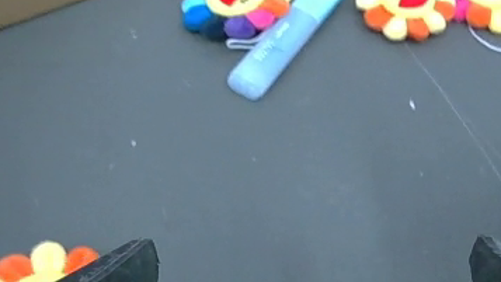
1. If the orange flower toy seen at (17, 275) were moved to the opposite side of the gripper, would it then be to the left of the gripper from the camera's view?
no
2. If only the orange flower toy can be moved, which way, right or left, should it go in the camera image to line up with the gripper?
right
